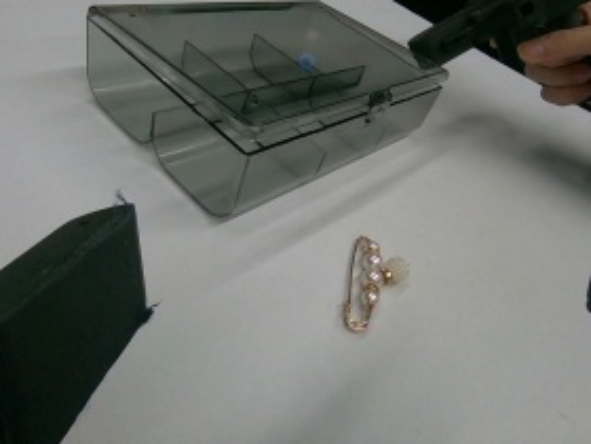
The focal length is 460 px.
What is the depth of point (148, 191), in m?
0.214
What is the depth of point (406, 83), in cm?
27.8
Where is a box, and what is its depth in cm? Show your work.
Location: (264, 89)
Opposite edges: (109, 112), (432, 105)
Size in pixels = √((432 − 109)² + (112 − 105)²) = 323 px
Actual size ≈ 20.3 cm
Depth = focal length × actual size ÷ size in pixels = 460 × 20.3 ÷ 323 = 28.9 cm
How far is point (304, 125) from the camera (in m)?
0.210
